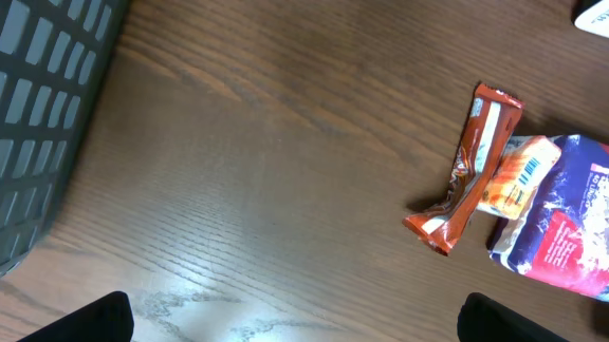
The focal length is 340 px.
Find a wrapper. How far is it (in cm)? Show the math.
Position in the image: (563, 246)
Endpoints: (555, 285), (602, 144)
Apparent size = √((602 - 555)² + (285 - 144)²) = 149 px
True size ≈ 13.2 cm
Distance from the camera = focal length × true size / apparent size = 340 × 13.2 / 149 = 30.1 cm
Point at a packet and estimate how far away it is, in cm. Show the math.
Position in the image: (438, 225)
Endpoints: (424, 242), (506, 94)
Apparent size = √((506 - 424)² + (242 - 94)²) = 169 px
True size ≈ 16.9 cm
Distance from the camera = focal length × true size / apparent size = 340 × 16.9 / 169 = 34.0 cm
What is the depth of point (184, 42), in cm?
31.8
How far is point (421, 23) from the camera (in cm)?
33.2
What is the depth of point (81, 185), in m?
0.32
